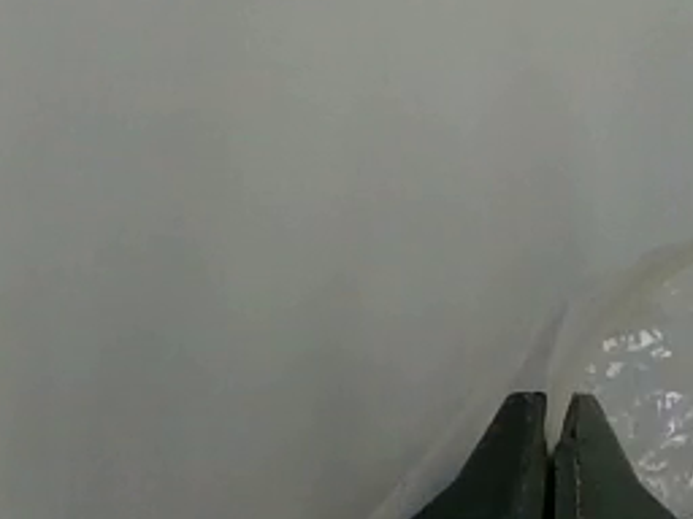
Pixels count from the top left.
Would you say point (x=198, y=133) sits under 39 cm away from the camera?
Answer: yes
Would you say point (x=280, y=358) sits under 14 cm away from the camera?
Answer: no
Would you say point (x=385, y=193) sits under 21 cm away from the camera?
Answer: no
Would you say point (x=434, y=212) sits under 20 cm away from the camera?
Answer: no
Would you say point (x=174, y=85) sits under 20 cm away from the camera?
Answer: no
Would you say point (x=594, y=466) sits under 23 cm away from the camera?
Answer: yes
